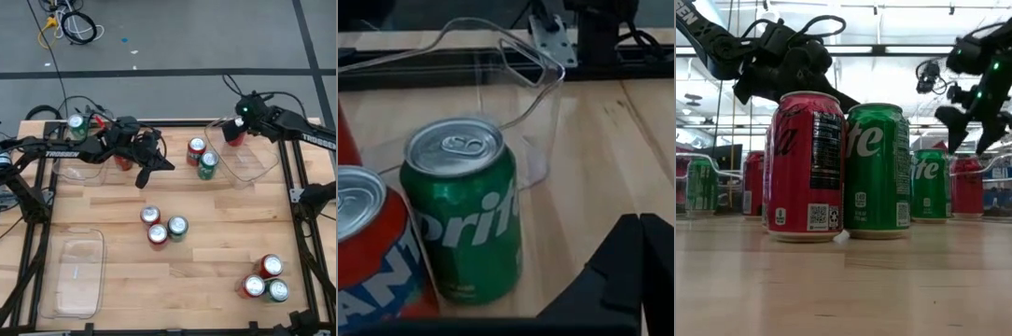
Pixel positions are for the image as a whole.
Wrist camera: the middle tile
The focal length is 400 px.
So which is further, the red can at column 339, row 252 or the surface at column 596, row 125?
the surface at column 596, row 125
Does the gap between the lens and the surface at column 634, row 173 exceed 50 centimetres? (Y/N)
N
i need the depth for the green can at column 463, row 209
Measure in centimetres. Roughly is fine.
23 centimetres
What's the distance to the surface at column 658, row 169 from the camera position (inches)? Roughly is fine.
15 inches
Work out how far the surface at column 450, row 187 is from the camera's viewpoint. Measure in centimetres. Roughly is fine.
22 centimetres
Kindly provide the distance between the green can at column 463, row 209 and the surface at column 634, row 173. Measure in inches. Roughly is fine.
9 inches
